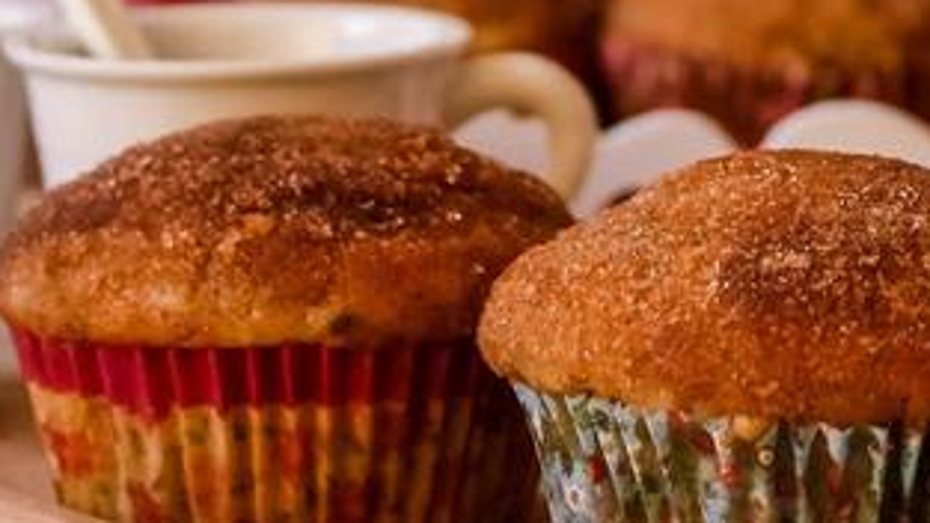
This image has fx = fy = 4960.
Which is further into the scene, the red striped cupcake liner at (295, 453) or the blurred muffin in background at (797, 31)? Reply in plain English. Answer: The blurred muffin in background, I'd say.
